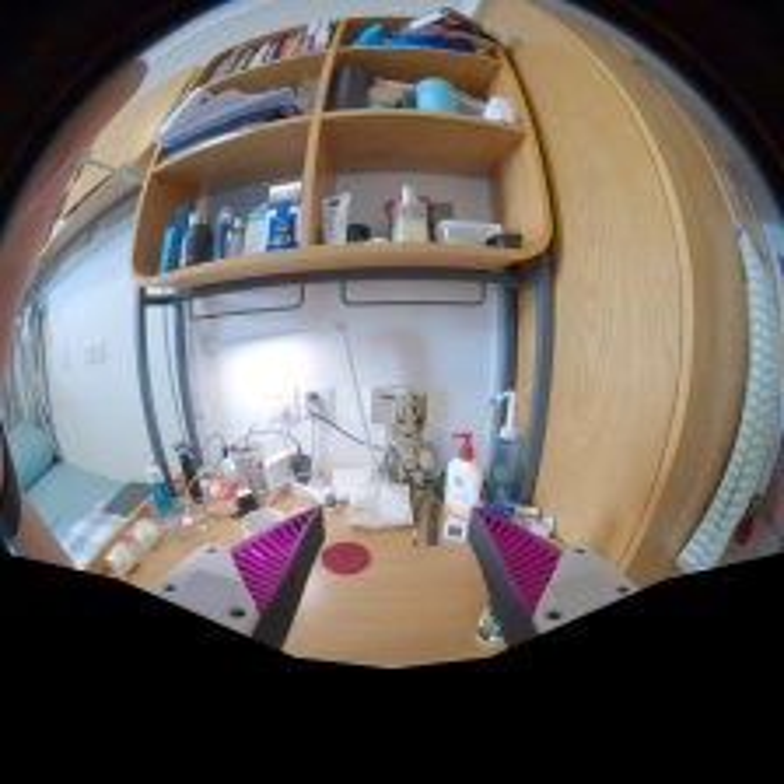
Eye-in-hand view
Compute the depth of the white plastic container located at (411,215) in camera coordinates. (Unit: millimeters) 436
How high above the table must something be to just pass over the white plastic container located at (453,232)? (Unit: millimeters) 571
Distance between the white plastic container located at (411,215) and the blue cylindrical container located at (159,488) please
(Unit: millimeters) 751
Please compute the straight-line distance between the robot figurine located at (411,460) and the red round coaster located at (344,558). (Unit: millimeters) 264
